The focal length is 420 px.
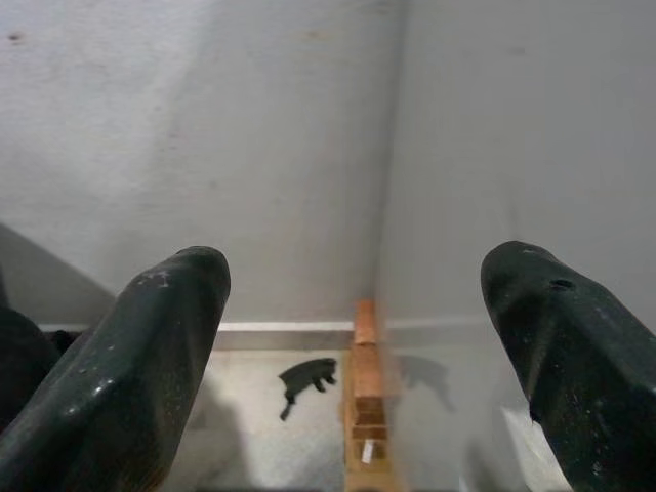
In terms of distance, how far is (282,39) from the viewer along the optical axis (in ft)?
1.580

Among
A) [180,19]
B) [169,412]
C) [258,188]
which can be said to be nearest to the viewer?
[169,412]

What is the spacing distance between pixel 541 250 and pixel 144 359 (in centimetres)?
8.4

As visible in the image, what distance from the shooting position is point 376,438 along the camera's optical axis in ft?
2.507

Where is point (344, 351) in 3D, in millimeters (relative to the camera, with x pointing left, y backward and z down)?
(-31, -910, 228)

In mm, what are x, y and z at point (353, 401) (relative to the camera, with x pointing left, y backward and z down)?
(-39, -727, 271)

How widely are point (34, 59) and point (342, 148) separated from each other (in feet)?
1.298

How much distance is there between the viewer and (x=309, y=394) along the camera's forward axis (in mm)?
854

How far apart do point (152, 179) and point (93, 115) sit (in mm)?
115

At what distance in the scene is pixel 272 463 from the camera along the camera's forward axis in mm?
772

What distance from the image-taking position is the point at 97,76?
51.2cm

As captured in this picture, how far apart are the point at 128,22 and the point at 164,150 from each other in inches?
6.61

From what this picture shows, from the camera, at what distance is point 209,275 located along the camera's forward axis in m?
0.087

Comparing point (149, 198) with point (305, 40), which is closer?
point (305, 40)

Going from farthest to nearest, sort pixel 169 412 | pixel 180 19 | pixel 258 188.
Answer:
pixel 258 188 > pixel 180 19 > pixel 169 412

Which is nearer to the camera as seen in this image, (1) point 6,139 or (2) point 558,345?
(2) point 558,345

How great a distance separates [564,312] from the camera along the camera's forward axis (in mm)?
70

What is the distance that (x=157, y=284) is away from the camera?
0.071 meters

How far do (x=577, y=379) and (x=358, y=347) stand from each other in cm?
67.9

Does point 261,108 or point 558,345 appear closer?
point 558,345

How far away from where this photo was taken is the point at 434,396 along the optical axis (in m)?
0.327

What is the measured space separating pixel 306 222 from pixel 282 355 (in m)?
0.364

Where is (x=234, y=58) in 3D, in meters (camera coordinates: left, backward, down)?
(0.117, -0.497, -0.229)
